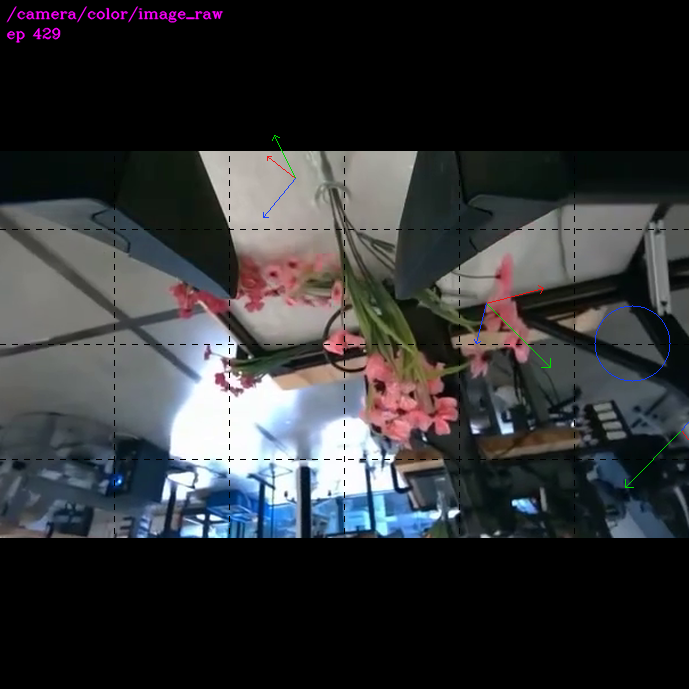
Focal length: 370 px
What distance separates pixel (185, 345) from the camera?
2.26 m.

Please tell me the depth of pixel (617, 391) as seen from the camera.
3.11 m.

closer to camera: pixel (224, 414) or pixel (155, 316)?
Pixel (155, 316).

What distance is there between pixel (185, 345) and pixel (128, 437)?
1.71 m.

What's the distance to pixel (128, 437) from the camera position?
3.36 m.

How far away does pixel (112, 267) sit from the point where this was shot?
1.70 m.

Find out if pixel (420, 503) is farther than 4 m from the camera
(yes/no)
No.

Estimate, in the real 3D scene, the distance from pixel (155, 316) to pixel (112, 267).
0.37 m.

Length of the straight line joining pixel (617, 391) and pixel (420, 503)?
2.12 m.

